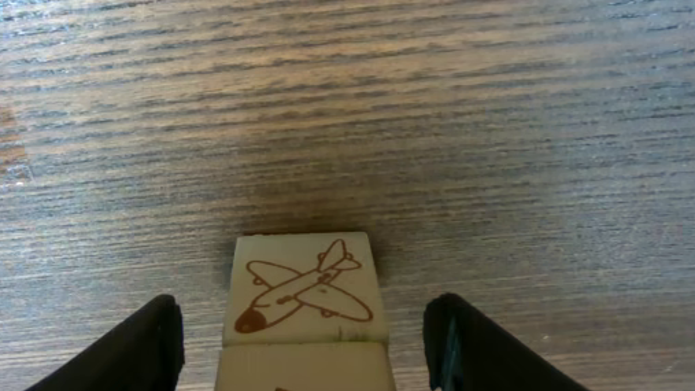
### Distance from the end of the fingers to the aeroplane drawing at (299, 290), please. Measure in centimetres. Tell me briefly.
It's 1.1 cm.

